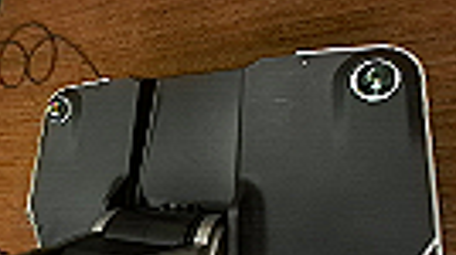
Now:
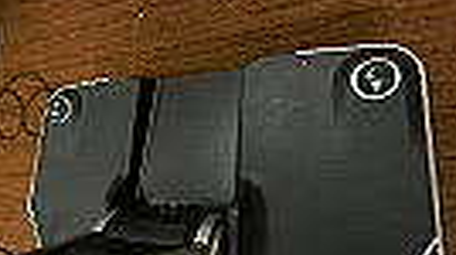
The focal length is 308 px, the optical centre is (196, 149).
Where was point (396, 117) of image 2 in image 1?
[396, 118]
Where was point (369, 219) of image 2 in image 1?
[368, 220]
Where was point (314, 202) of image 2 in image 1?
[314, 202]
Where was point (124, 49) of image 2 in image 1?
[124, 48]
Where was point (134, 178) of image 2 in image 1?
[134, 178]
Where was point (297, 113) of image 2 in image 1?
[297, 114]
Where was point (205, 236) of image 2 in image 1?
[205, 236]
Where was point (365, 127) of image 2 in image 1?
[365, 128]
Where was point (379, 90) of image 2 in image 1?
[379, 90]
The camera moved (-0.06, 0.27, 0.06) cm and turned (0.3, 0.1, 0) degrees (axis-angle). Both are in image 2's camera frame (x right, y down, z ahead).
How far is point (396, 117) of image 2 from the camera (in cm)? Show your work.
In image 1: (396, 118)
Lens distortion: small
Corrected for the turn = (396, 118) rotated by (-0.3, -0.1, 0) degrees = (395, 120)
Parallax in y = 120 - 117 = 3 px, too small to triangulate
Depth by eye: about 37.9 cm
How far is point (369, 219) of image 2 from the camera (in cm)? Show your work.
In image 1: (368, 220)
Lens distortion: small
Corrected for the turn = (368, 220) rotated by (-0.3, -0.1, 0) degrees = (368, 222)
Parallax in y = 222 - 219 = 3 px, too small to triangulate
Depth by eye: about 37.7 cm
